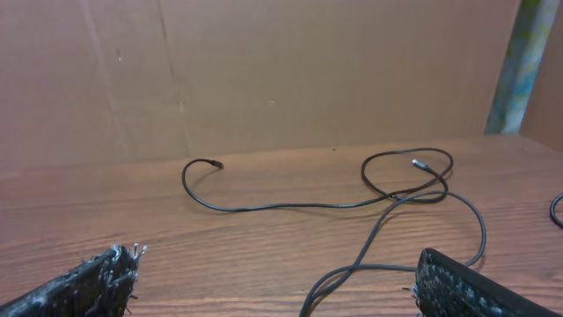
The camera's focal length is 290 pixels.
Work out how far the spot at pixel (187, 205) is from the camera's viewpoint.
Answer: It's 468 mm away.
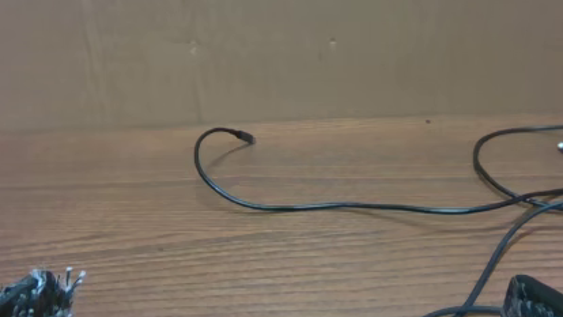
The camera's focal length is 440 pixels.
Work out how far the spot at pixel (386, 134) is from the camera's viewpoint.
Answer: It's 580 mm away.
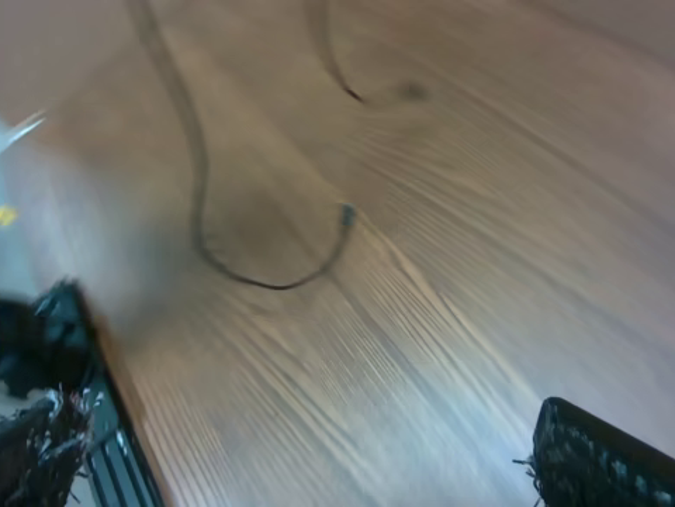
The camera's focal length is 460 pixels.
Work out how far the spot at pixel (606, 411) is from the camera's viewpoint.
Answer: It's 407 mm away.
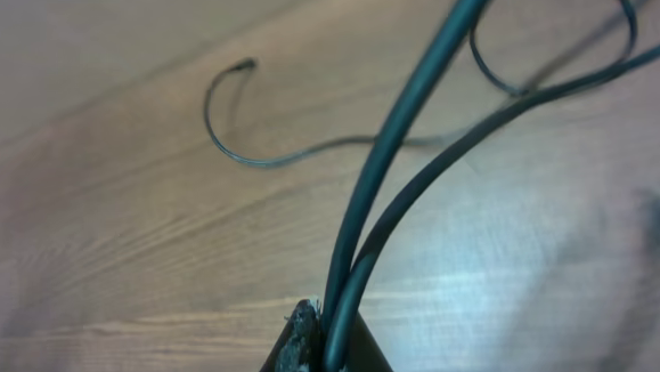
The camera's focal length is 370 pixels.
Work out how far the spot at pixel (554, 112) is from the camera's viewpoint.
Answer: It's 318 mm away.
